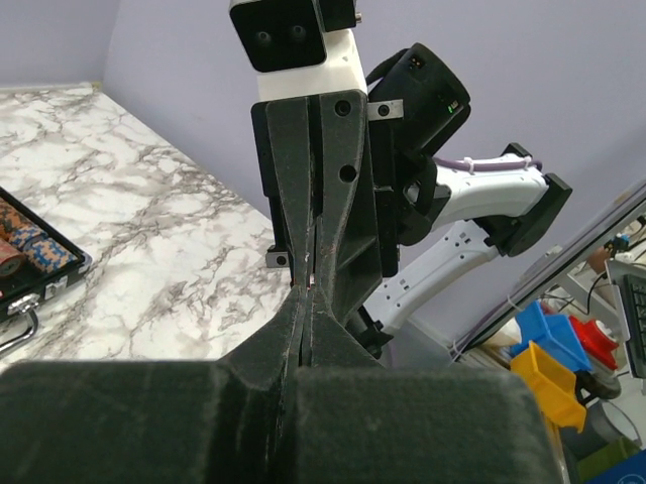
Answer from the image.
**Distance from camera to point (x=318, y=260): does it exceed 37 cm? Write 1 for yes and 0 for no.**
0

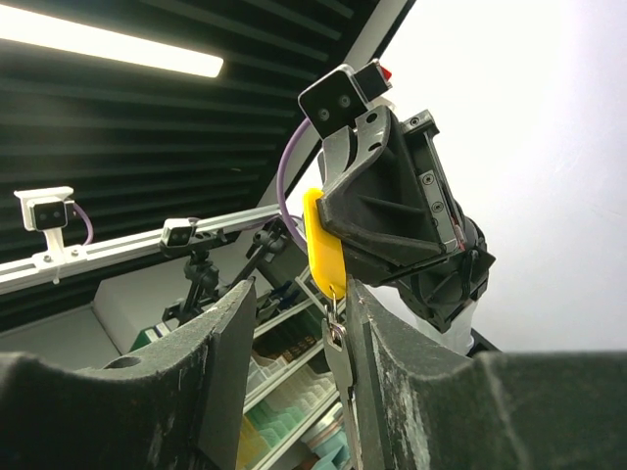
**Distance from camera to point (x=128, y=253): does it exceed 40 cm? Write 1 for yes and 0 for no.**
1

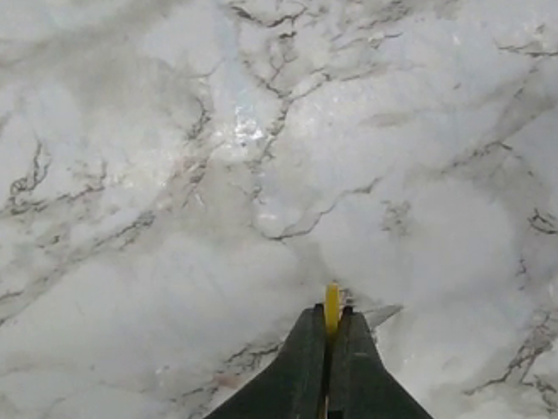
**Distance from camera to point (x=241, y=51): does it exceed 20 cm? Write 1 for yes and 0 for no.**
1

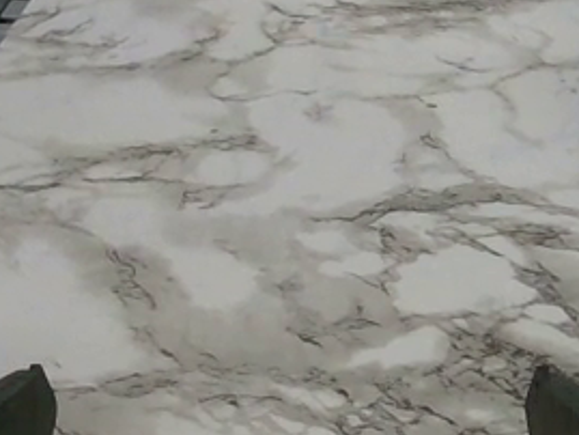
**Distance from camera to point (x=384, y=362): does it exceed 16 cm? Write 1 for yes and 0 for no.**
1

